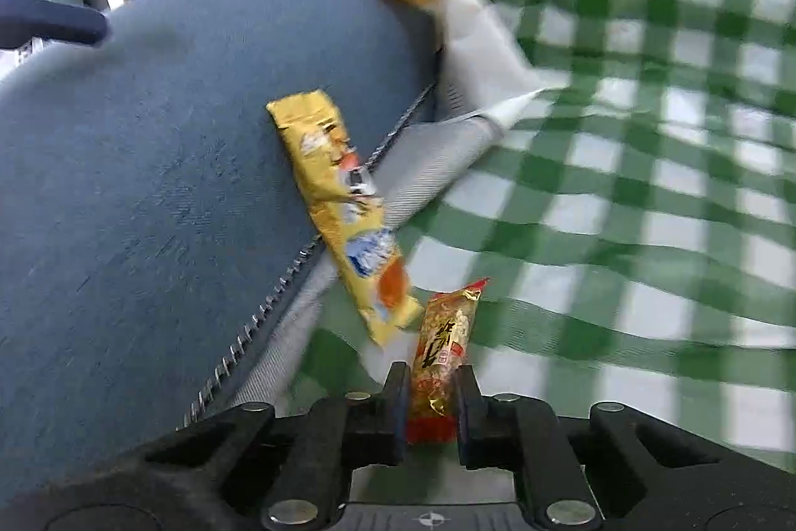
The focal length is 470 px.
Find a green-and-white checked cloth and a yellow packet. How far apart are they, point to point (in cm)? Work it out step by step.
Green-and-white checked cloth: pixel (697, 230), depth ≈ 23.9 cm
Yellow packet: pixel (334, 182), depth ≈ 19.4 cm
Offset in the image plane ≈ 19.4 cm
Depth offset = 23.9 - 19.4 = 4.5 cm
Straight-line distance = √(offset in the image plane² + depth offset²) = √(19.4² + 4.5²) = 19.9 cm
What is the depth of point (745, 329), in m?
0.199
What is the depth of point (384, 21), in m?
0.258
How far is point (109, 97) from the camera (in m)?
0.131
